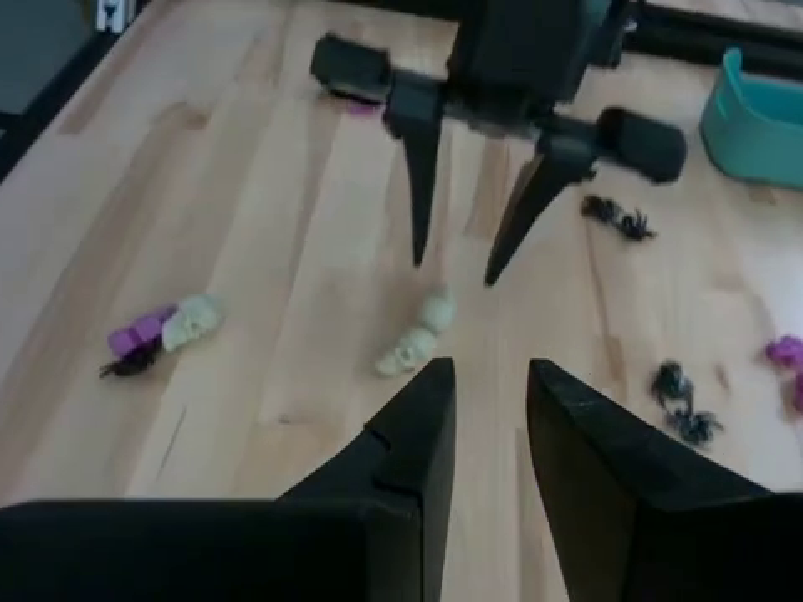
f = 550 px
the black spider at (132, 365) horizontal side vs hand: left
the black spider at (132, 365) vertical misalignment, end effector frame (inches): down 3
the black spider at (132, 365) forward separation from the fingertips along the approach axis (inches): 6
